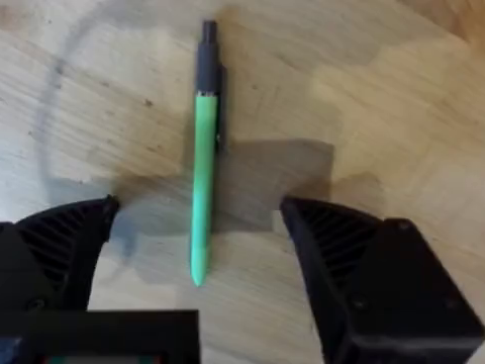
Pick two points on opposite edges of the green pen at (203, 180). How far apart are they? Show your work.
Physical size ≈ 14.0 cm
Opposite edges: (199, 285), (211, 21)
Apparent size = √((211 − 199)² + (285 − 21)²) = 264 px
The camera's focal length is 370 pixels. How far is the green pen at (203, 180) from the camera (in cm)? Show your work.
Depth = focal length × physical size / apparent size = 370 × 14.0 / 264 = 19.6 cm
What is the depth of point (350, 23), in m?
0.172
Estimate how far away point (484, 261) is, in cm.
22.5
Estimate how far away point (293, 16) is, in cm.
17.1
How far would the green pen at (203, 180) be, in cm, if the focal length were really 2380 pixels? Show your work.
Depth = focal length × physical size / apparent size = 2380 × 14.0 / 264 = 126.2 cm
